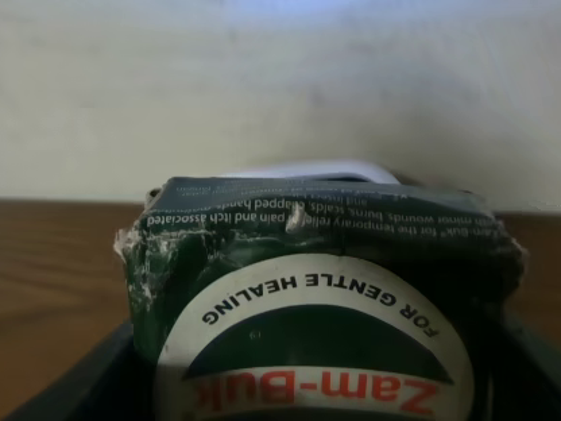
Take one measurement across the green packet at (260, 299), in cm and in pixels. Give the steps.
Real span ≈ 6.1 cm
Edge pixels: (130, 299), (503, 299)
Span in pixels = 503 - 130 = 373 px
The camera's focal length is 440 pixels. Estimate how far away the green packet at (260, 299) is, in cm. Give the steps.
Distance = focal length * real span / span in pixels = 440 * 6.1 / 373 = 7.2 cm
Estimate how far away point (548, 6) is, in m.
0.16
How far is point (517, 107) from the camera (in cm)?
19.6
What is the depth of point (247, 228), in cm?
6.9
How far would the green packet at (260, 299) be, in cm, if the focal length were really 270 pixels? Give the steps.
Distance = focal length * real span / span in pixels = 270 * 6.1 / 373 = 4.4 cm
